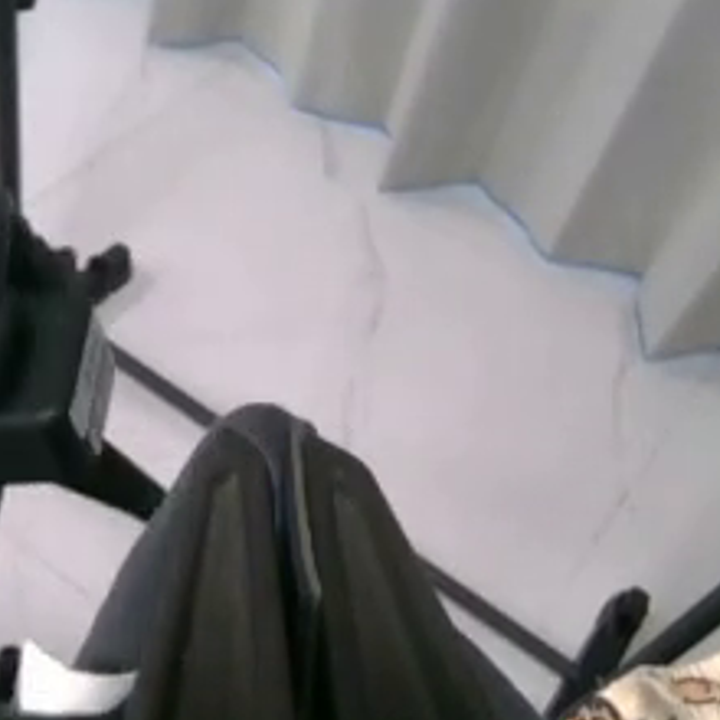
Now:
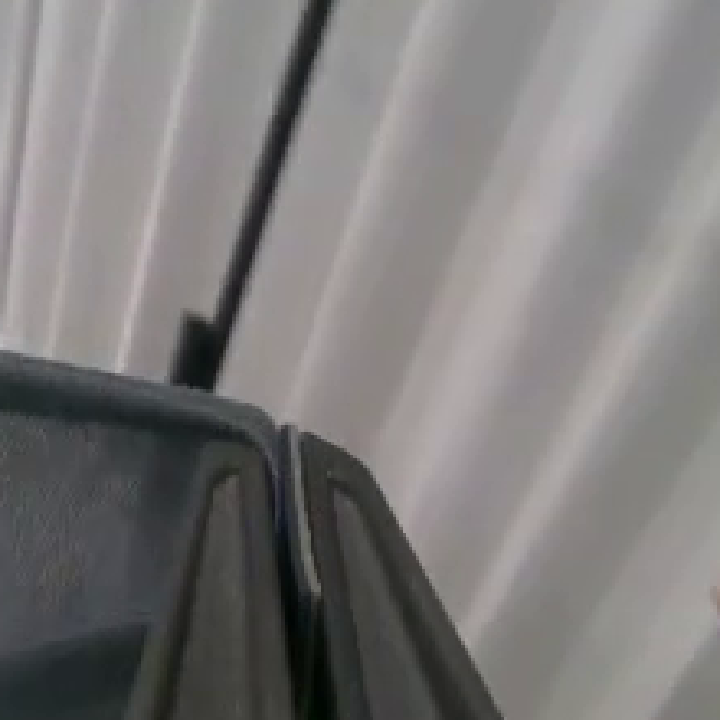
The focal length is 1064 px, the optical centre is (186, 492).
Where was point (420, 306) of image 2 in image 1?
out of view
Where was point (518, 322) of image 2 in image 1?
out of view
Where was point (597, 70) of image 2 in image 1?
out of view
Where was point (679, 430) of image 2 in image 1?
out of view
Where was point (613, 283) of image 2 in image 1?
out of view
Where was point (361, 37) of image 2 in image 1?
out of view
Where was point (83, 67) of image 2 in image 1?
out of view
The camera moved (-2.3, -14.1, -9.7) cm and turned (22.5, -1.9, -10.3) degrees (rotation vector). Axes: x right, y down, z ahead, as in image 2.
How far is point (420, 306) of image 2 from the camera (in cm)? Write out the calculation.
In image 1: out of view, so can't triangulate
Depth by eye ≈ 148.4 cm
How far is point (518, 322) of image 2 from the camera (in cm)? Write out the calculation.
In image 1: out of view, so can't triangulate
Depth by eye ≈ 134.3 cm
